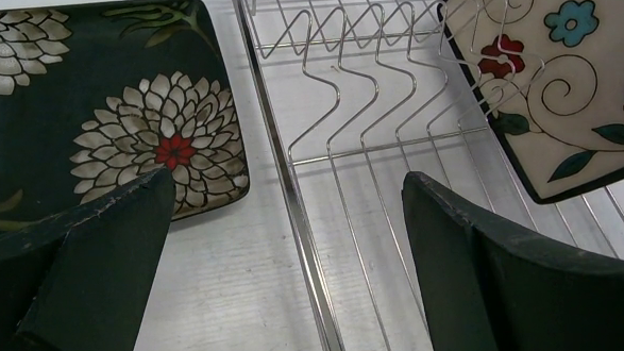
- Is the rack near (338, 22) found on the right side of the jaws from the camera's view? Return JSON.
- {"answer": true}
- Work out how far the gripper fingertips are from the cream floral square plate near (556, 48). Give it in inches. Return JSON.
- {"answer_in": 10.9}
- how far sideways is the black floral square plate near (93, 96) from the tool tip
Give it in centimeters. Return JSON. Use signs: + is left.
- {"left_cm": 15.8}
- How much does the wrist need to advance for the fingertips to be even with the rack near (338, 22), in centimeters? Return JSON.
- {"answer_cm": 26.6}
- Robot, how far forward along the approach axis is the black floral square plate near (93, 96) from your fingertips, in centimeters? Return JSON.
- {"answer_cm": 14.4}
